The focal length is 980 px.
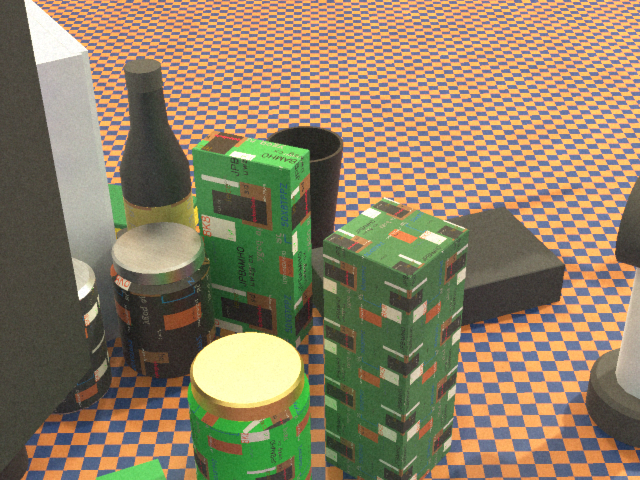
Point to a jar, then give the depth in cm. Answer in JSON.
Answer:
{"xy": [250, 410], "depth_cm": 60.1}

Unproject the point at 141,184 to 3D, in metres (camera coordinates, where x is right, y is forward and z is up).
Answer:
(-0.150, 0.819, 0.047)

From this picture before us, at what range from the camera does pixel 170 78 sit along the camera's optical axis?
1337mm

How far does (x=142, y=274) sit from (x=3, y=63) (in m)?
0.244

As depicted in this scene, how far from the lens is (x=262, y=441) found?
61.2 cm

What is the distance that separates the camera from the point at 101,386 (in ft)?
2.595

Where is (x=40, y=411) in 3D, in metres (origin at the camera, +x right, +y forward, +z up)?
(-0.188, 0.658, -0.116)

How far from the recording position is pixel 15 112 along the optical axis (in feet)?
1.880

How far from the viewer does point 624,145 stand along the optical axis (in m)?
1.158

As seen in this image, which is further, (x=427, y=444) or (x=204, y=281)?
(x=204, y=281)

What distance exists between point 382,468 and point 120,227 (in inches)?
16.12

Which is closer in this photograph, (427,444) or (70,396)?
(427,444)

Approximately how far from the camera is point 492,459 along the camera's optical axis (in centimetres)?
73.9

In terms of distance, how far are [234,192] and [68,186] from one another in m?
0.131

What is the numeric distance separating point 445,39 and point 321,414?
81.3 centimetres

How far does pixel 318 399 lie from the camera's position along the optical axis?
2.613ft

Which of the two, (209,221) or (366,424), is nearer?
(366,424)

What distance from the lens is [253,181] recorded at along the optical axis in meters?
0.773
